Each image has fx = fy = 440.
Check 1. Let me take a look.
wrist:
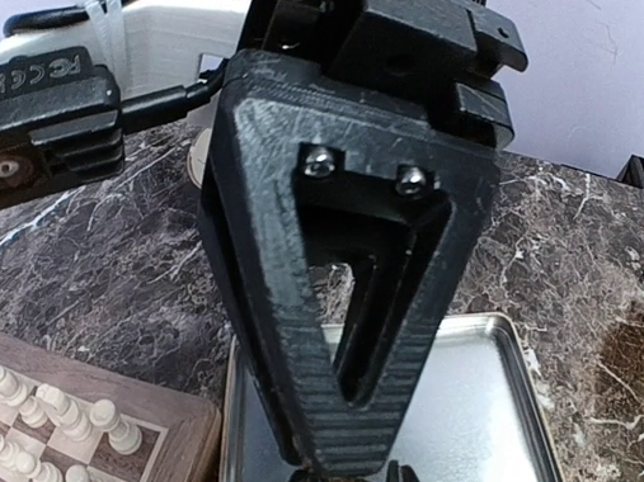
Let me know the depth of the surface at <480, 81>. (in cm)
About 8.9 cm.

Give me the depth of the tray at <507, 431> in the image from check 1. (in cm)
20.2 cm.

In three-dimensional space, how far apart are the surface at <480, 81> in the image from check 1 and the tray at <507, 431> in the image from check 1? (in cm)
Best guess: 18.8 cm.

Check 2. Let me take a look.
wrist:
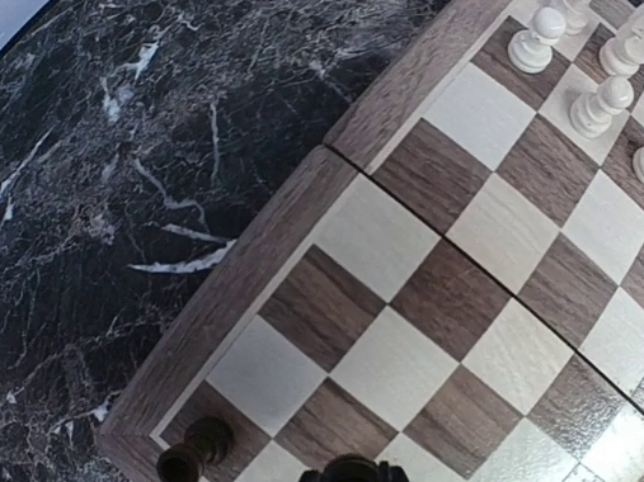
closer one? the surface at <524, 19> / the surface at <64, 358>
I'd say the surface at <524, 19>.

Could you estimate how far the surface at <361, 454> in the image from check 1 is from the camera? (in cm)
8.2 cm or so.

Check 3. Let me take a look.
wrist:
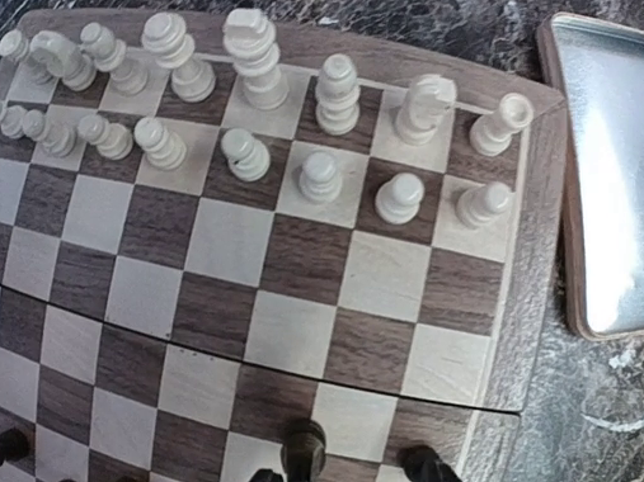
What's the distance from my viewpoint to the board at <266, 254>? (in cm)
About 16.4 cm.

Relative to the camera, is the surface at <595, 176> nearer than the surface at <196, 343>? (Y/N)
N

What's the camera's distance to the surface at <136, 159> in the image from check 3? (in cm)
It's 17.0 cm away.

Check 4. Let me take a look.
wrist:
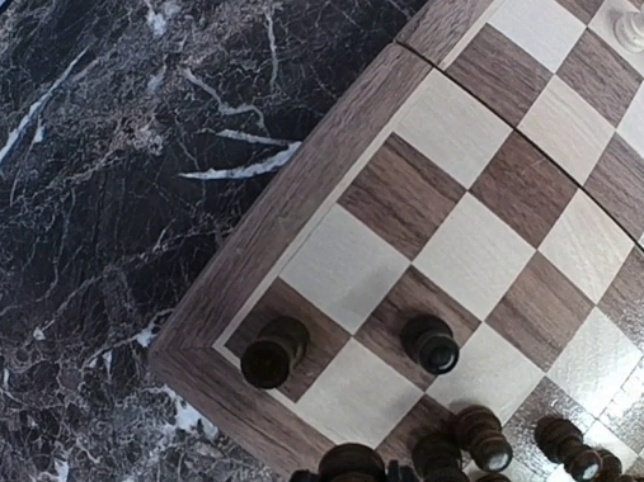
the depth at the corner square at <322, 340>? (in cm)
About 13.8 cm.

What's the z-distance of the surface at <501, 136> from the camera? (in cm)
Estimated at 13.4 cm.

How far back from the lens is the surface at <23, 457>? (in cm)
It's roughly 17.3 cm from the lens.

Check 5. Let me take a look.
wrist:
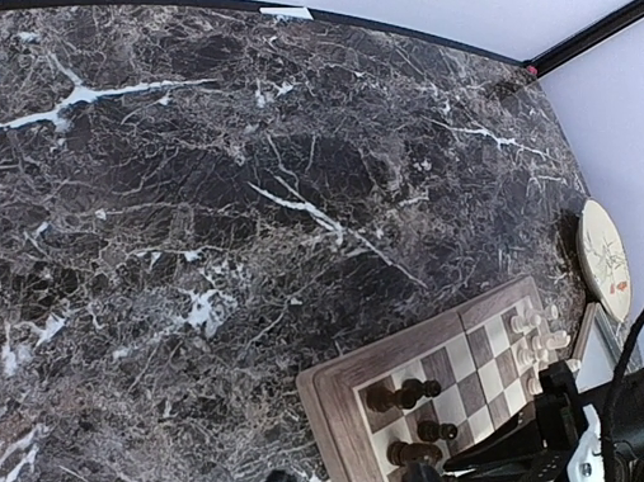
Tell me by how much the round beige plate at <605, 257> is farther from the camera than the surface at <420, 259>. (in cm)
My estimate is 24.0 cm.

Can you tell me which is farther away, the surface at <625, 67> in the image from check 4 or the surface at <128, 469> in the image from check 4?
The surface at <128, 469> in the image from check 4 is deeper.

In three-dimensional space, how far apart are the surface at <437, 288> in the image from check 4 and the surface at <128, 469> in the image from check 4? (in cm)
It's about 15.8 cm.

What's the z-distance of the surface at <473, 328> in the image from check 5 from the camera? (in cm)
The depth is 34.0 cm.

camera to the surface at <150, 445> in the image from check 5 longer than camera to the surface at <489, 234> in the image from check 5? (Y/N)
N

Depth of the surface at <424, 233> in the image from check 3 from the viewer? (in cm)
About 16.4 cm from the camera.

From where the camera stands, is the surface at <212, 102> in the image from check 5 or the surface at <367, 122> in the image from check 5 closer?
The closer one is the surface at <212, 102> in the image from check 5.

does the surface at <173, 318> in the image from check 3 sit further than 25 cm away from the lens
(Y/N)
N

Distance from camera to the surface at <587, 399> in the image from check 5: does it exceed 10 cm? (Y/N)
Y

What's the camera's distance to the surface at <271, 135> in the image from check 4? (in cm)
16.7 cm.

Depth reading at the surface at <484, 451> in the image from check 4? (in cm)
It's 10.8 cm away.

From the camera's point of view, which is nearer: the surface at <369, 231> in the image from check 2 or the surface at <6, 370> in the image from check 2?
The surface at <369, 231> in the image from check 2 is nearer the lens.

